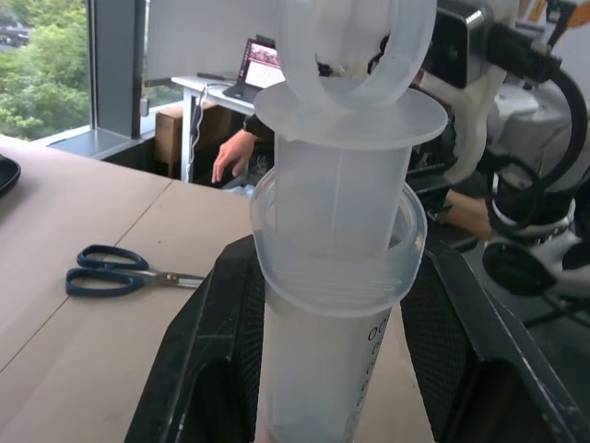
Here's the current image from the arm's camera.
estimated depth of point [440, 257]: 7.8 centimeters
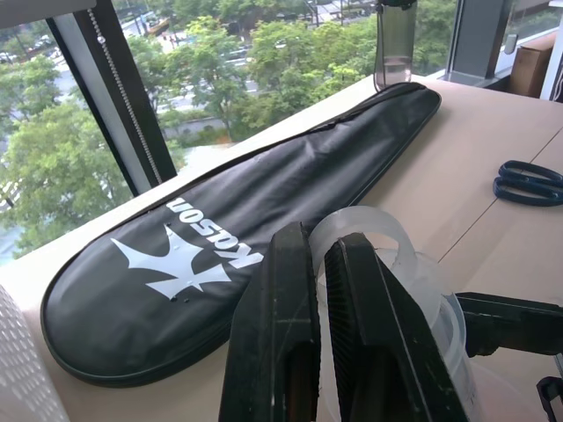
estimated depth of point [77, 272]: 34.4 centimeters
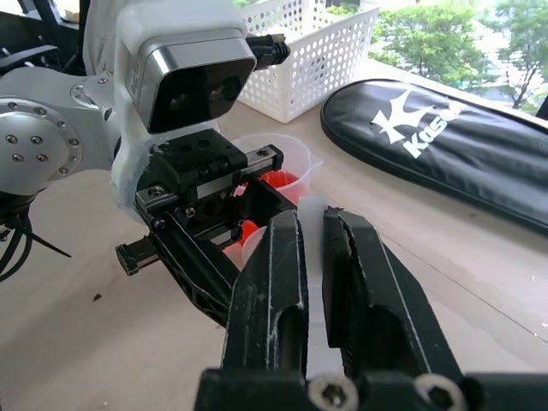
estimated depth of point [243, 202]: 17.9 centimeters
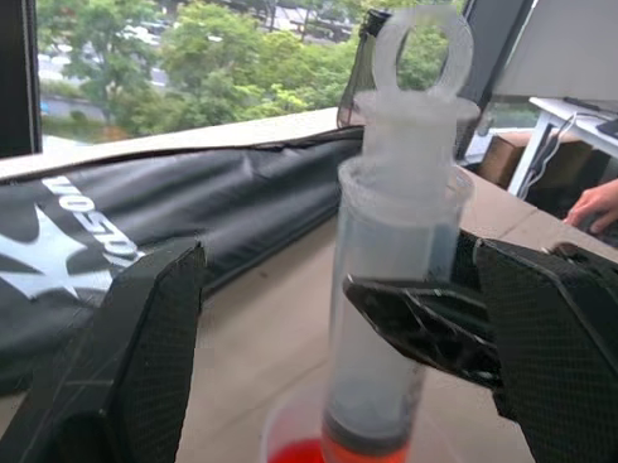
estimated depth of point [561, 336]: 7.3 centimeters
